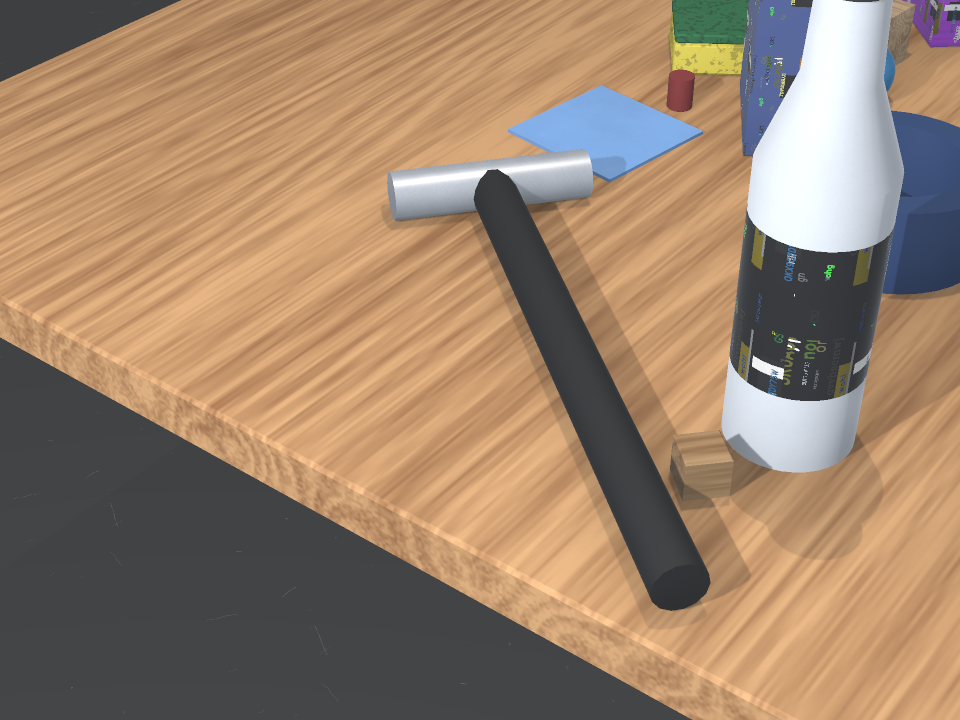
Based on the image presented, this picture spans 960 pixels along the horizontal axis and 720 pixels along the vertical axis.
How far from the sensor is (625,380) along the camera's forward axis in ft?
2.442

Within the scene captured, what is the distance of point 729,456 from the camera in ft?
2.190

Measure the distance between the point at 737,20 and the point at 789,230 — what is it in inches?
16.26

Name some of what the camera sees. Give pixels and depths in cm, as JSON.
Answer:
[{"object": "tile", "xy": [607, 131], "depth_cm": 93.5}, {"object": "hammer", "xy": [567, 348], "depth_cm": 72.3}]

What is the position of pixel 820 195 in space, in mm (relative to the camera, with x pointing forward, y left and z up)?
(609, -132, 64)

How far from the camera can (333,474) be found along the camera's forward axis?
0.691 m

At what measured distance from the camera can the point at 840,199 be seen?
0.608m

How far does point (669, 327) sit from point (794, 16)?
0.676 feet

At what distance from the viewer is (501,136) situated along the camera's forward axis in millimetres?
935

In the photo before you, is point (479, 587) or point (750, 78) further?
point (750, 78)

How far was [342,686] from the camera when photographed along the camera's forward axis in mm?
1540

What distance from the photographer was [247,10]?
3.534 ft

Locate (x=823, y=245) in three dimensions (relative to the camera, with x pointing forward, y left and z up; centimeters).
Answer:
(62.1, -13.6, 4.5)

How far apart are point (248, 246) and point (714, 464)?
301mm

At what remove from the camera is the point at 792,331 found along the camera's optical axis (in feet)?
2.126

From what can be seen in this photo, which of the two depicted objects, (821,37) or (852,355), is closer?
(821,37)

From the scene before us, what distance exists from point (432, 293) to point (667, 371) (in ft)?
0.431

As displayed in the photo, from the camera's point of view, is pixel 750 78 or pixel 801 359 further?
pixel 750 78
